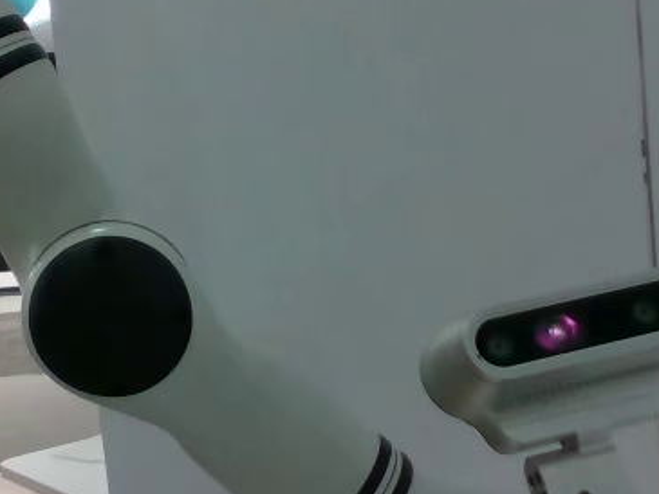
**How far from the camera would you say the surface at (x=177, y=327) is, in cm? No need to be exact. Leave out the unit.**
40

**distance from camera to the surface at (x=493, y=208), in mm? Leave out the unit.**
676

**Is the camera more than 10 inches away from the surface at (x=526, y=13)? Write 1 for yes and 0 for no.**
1

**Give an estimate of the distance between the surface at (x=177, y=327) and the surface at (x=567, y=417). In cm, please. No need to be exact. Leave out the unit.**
14

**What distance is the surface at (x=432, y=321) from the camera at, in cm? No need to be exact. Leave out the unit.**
70

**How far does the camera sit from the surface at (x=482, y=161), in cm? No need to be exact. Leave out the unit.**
67

